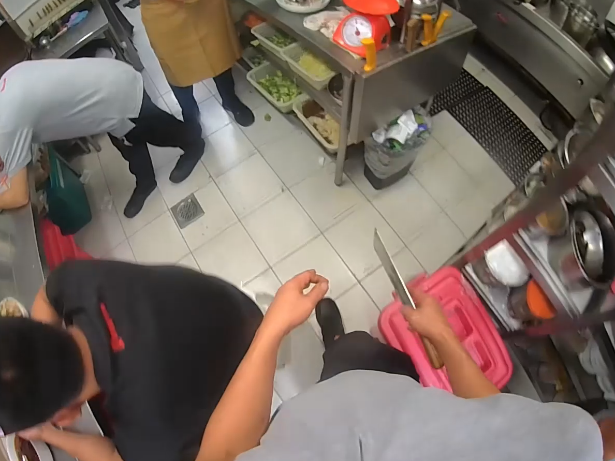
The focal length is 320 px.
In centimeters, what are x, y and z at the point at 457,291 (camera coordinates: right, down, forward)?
(44.7, 18.1, 85.7)

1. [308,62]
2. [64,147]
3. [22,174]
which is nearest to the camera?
[22,174]

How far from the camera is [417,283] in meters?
0.873

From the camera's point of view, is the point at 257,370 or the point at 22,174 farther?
the point at 22,174

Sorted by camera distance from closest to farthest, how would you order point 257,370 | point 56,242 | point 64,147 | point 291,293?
point 257,370 < point 291,293 < point 56,242 < point 64,147

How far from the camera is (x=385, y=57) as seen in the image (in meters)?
0.862

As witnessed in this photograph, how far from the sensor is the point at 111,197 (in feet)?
5.283

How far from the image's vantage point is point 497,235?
0.712m

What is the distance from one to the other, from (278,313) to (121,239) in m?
1.431

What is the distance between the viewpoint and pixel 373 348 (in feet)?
2.534

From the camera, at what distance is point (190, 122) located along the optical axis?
1694mm

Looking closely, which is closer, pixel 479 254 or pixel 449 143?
pixel 479 254

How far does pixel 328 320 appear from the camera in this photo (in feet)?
4.409

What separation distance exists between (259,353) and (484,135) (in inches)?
73.58

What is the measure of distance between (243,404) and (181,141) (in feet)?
5.268

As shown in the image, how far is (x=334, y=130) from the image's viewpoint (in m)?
1.458

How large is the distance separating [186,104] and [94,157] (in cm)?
72.5

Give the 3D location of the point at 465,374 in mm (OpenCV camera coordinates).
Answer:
(258, 231, 430)

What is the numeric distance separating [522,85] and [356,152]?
1463 millimetres

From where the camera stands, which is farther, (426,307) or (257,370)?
(426,307)

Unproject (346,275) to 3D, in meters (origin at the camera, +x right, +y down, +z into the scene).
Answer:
(0.181, 0.206, 1.442)

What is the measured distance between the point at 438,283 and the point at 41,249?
121.9cm

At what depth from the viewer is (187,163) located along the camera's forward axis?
1.638 meters
